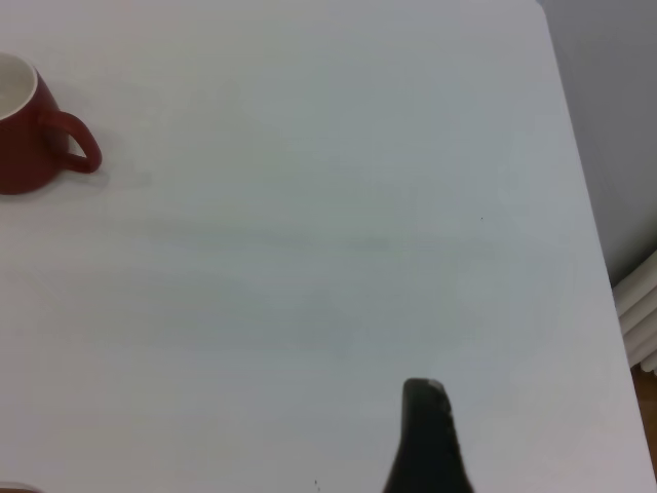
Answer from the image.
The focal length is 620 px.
The red cup at pixel 26,134 has a depth from the camera of 48.1cm.
The depth at the spot at 531,250 is 55.9cm.
Of the two, the spot at 614,392 and the spot at 629,188, the farther is the spot at 629,188.
Seen from the camera, the spot at 38,245 lies at a depth of 51.7cm.
The red cup at pixel 26,134 and the spot at 614,392 sit about 50.0cm from each other.
The camera is separated from the spot at 456,309 by 52.3cm.
In this image, the depth of the spot at 226,33 is roughly 65.8cm.
